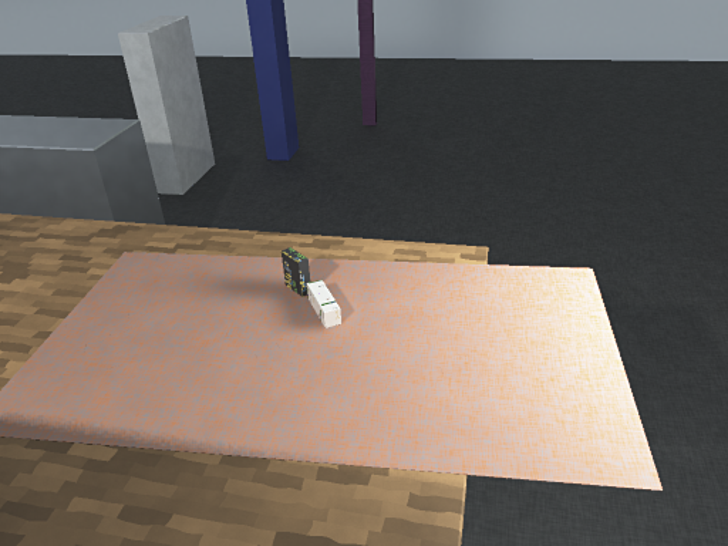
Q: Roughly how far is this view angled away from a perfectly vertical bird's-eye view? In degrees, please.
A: 57
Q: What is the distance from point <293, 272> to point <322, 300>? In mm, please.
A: 67
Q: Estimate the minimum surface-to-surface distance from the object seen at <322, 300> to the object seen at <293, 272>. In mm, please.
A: 7
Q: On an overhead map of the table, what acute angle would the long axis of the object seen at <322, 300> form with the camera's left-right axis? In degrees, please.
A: 68
